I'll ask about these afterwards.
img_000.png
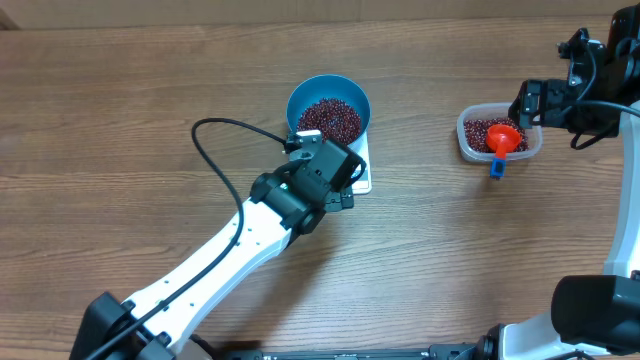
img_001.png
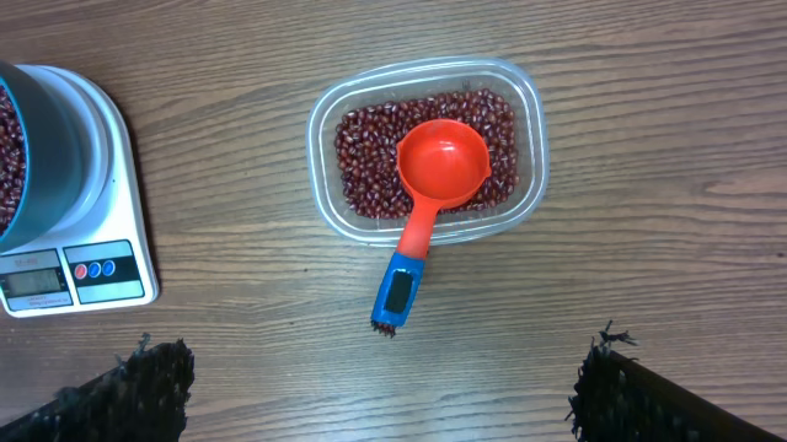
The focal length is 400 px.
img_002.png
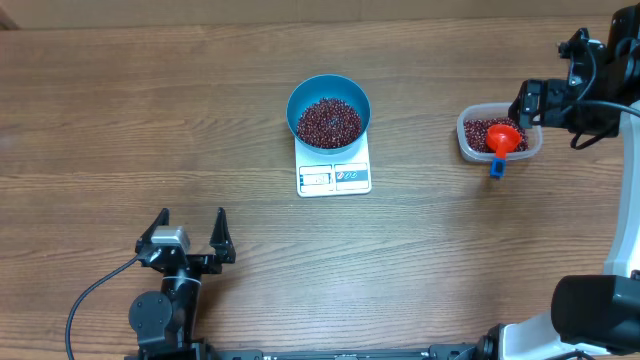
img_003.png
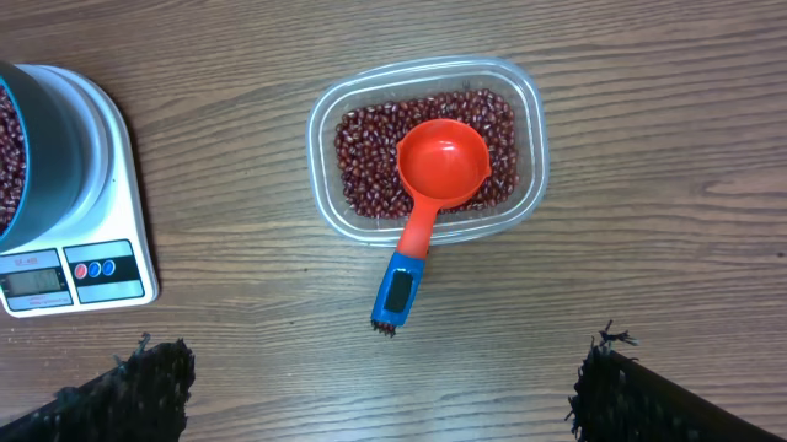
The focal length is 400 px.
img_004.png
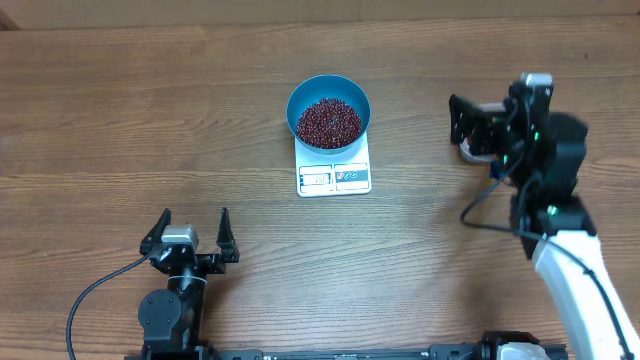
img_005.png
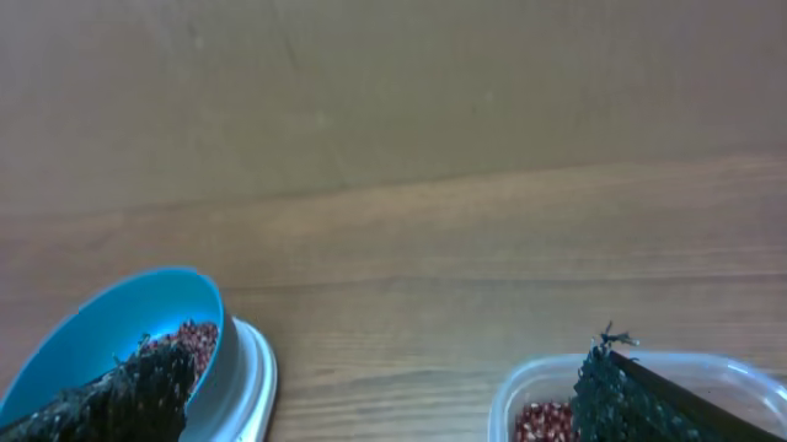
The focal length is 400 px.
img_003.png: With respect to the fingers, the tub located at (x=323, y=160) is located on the left.
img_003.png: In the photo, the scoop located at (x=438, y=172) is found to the right of the gripper.
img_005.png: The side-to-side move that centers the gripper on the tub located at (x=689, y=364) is 17.3 cm to the right.
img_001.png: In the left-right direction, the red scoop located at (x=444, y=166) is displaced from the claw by 3.7 cm to the right.
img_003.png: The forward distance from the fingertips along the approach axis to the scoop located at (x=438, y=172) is 19.7 cm.
